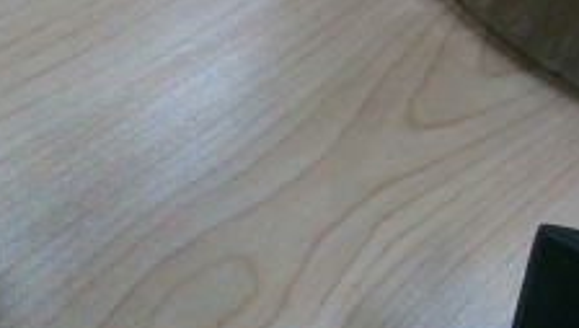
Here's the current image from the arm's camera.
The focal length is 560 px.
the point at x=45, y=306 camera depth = 0.091 meters.
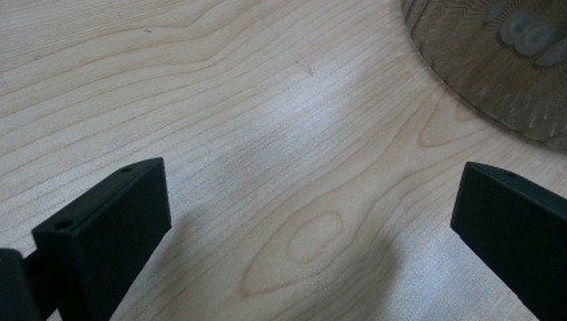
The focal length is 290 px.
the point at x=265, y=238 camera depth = 0.105 meters.
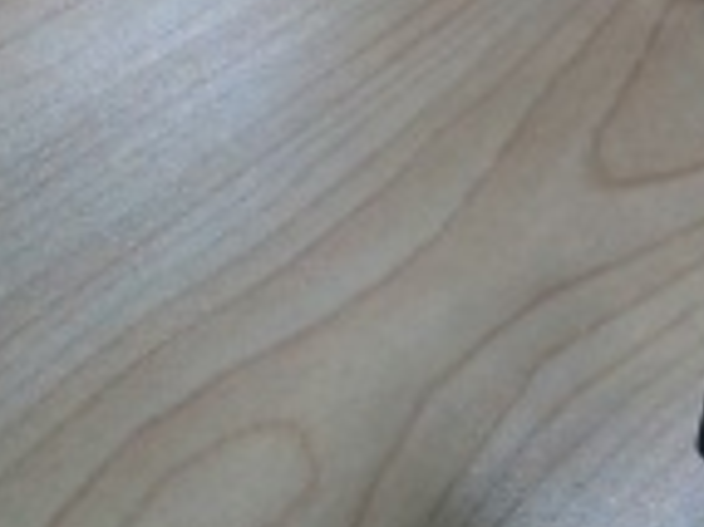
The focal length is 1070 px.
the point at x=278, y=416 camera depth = 0.117 meters.
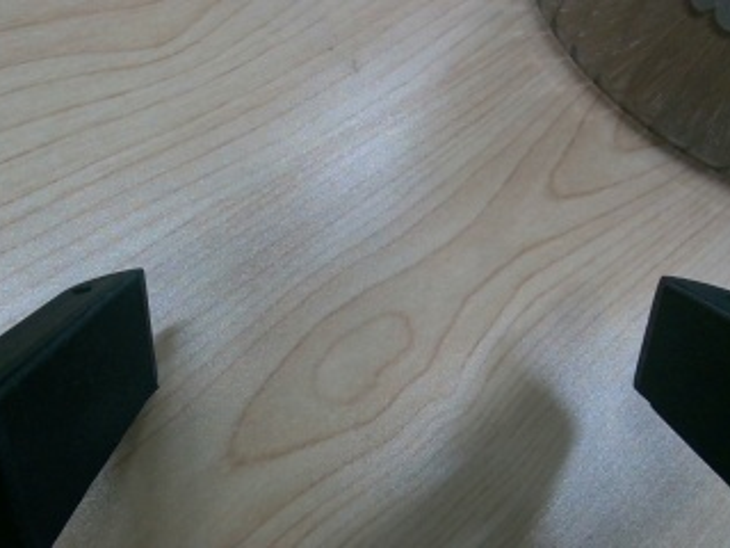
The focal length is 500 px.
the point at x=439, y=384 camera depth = 0.103 meters.
